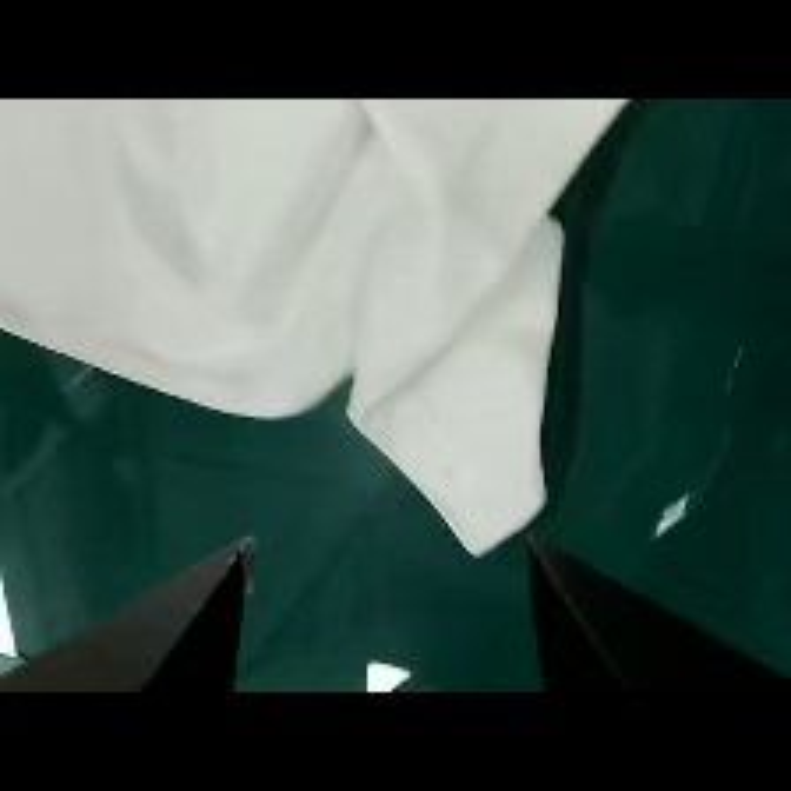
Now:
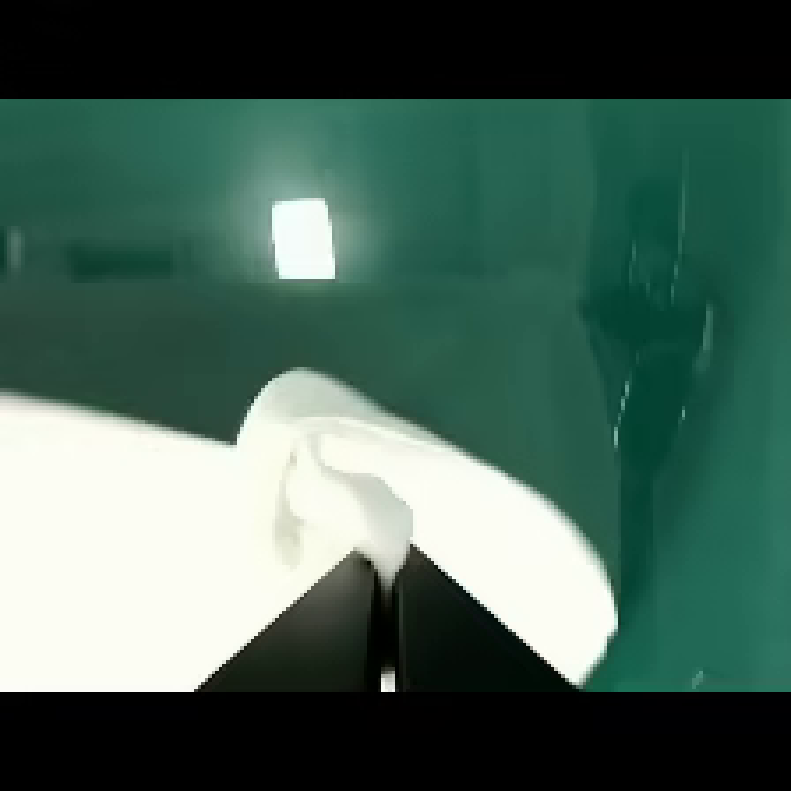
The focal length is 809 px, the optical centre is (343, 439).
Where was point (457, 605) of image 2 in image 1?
on the gripper
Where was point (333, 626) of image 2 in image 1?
on the gripper
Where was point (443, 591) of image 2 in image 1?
on the gripper
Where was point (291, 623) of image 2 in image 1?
on the gripper
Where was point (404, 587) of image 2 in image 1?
on the gripper
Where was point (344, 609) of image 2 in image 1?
on the gripper
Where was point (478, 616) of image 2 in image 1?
on the gripper
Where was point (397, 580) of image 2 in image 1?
on the gripper
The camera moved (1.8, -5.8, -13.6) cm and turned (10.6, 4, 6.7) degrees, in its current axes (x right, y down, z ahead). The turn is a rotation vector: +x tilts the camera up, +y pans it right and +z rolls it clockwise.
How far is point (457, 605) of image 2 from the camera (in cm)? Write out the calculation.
In image 1: it moves with the camera, so can't triangulate
Depth by eye ~ 13.0 cm
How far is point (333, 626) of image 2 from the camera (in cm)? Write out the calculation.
In image 1: it moves with the camera, so can't triangulate
Depth by eye ~ 12.3 cm
